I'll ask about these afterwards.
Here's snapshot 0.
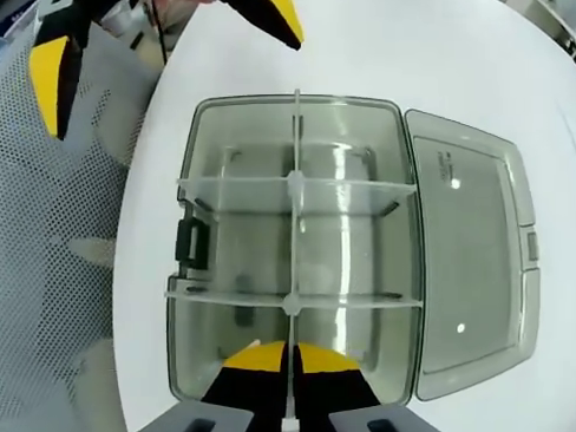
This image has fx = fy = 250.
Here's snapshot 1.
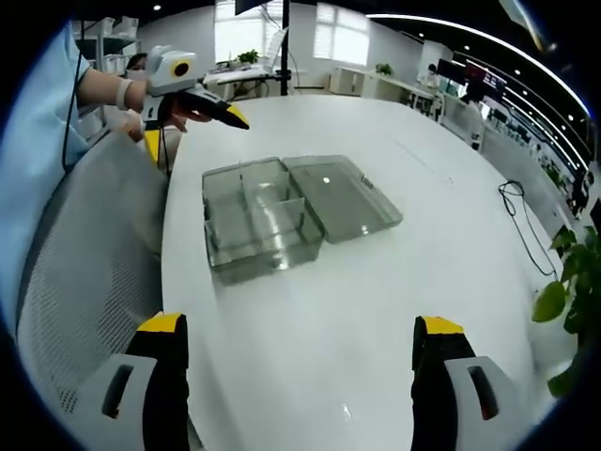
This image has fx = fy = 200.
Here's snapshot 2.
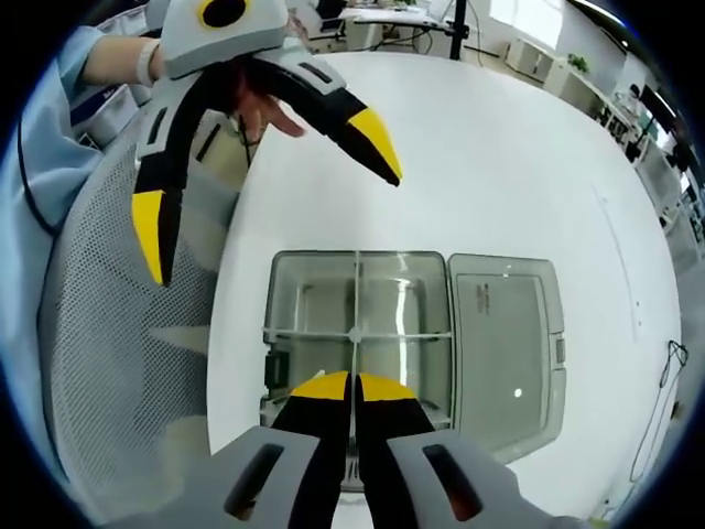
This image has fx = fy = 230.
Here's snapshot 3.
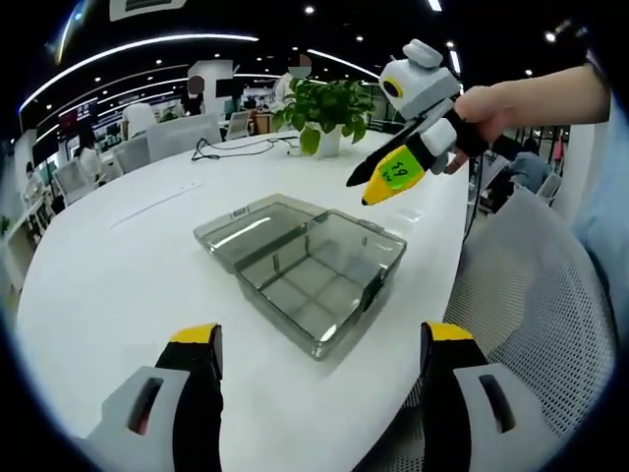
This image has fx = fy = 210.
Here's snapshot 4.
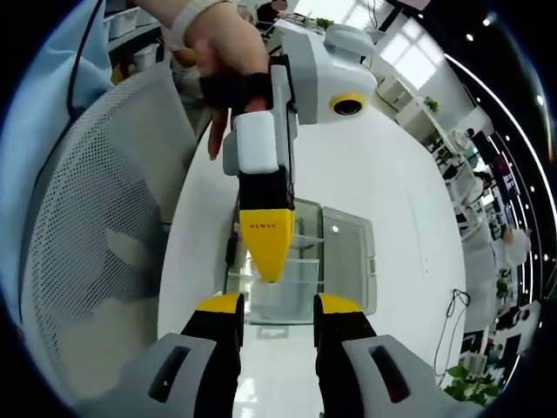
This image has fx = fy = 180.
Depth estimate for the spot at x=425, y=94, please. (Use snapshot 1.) I'd say 2.431 m.
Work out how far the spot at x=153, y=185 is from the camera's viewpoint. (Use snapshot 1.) Roughly 0.277 m from the viewpoint.
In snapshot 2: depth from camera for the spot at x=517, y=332 Roughly 0.142 m.
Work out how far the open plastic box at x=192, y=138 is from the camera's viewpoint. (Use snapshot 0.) Its depth is about 0.122 m.
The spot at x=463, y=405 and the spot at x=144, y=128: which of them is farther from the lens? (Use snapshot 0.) I think the spot at x=144, y=128.
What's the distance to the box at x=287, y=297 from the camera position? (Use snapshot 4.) It's about 0.231 m away.
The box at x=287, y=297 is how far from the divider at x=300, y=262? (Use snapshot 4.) Just about 0.054 m.
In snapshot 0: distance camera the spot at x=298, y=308 0.099 m from the camera.
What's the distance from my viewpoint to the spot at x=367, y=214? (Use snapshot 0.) Close to 0.150 m.
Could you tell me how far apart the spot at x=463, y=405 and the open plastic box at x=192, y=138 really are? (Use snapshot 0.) Close to 0.260 m.
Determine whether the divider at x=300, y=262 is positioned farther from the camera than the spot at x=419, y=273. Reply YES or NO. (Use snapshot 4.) NO
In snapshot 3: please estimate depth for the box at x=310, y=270 Maybe 0.247 m.
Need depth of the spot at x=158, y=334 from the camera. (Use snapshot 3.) I'd estimate 0.148 m.
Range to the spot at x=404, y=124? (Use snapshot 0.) About 0.123 m from the camera.
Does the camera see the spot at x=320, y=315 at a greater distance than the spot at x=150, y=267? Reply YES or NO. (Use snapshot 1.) NO
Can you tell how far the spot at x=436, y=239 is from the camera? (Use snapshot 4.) It's 0.460 m away.
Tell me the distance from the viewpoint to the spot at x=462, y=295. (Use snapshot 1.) Approximately 0.195 m.
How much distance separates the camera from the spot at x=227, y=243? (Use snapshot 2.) The spot at x=227, y=243 sits about 0.214 m away.
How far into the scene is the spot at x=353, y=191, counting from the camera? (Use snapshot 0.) 0.114 m from the camera.
